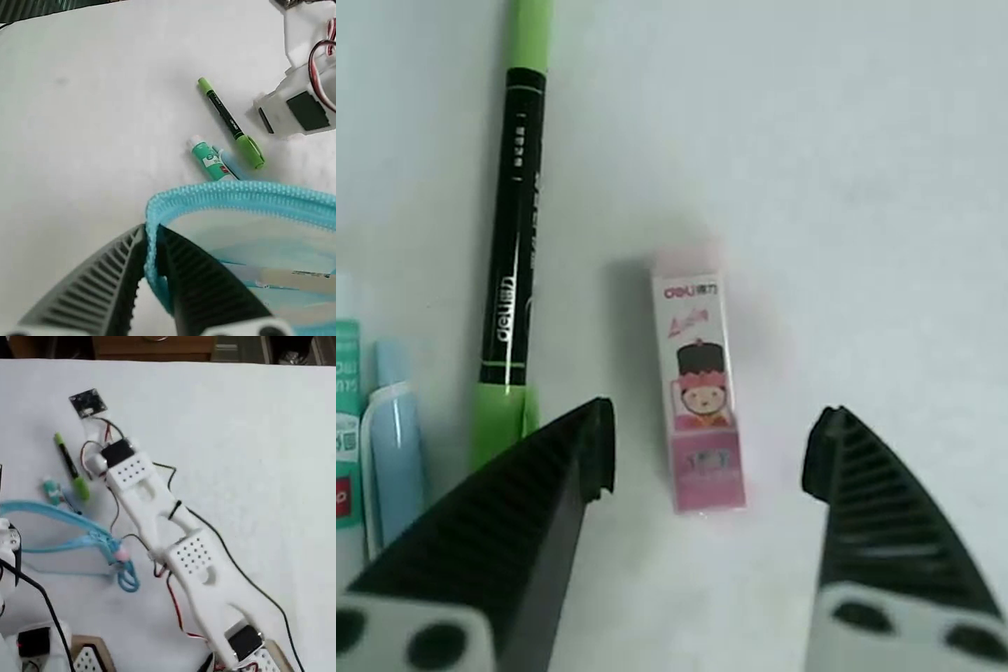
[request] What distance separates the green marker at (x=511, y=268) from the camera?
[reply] It's 176 millimetres away.
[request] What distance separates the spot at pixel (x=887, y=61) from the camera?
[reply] It's 191 millimetres away.
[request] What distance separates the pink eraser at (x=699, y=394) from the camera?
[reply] It's 165 millimetres away.
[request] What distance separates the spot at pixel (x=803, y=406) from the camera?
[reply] It's 184 millimetres away.
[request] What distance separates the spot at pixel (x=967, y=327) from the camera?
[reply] It's 183 millimetres away.
